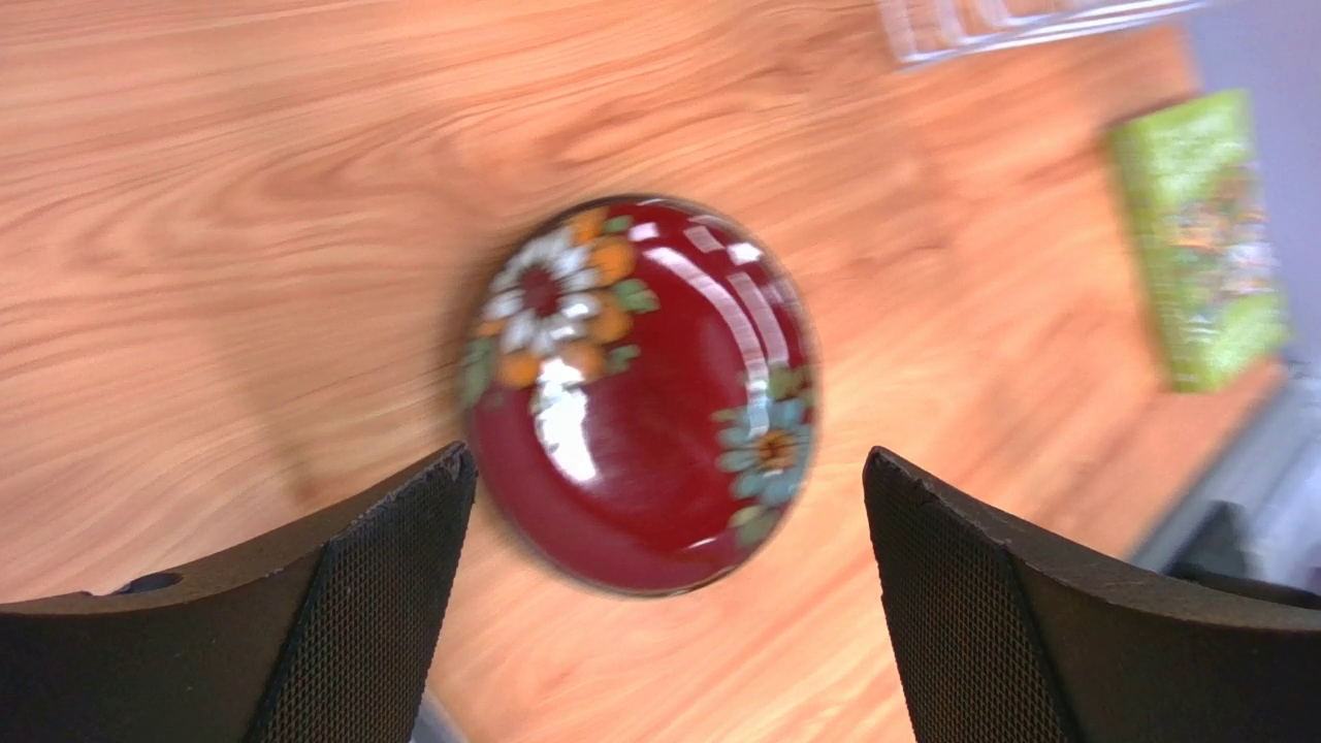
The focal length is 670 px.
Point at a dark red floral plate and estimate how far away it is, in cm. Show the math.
Location: (640, 380)
Edges: (633, 196), (643, 593)
Span in the image = √((643 - 633)² + (593 - 196)²) = 397 px
Actual span ≈ 15.7 cm
Distance = focal length · actual span / span in the image = 670 · 15.7 / 397 = 26.5 cm
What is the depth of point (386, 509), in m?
0.104
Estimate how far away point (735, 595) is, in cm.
30.0
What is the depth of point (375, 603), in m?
0.100
